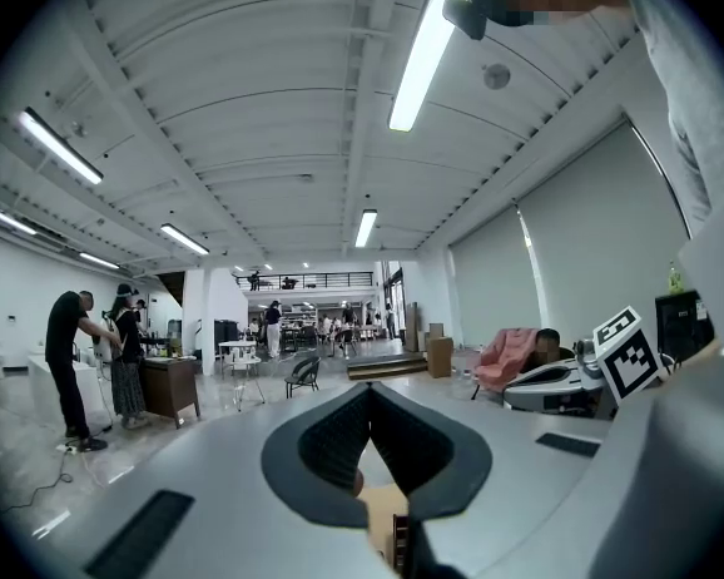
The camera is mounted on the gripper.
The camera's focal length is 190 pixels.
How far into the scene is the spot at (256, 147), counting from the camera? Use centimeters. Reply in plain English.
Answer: The z-distance from the camera to the spot at (256, 147) is 149.7 cm.
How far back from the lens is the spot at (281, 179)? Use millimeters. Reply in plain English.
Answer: The range from the camera to the spot at (281, 179) is 2036 mm.
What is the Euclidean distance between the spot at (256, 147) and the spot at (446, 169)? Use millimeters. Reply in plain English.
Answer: Measured in 3D, the distance from the spot at (256, 147) to the spot at (446, 169) is 2193 mm.
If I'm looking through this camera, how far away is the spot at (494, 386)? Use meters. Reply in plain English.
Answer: Measured from the camera, the spot at (494, 386) is 1.709 m away.
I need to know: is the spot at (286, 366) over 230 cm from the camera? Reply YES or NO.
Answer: YES
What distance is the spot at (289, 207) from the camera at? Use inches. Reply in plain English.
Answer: The distance between the lens and the spot at (289, 207) is 103.1 in.
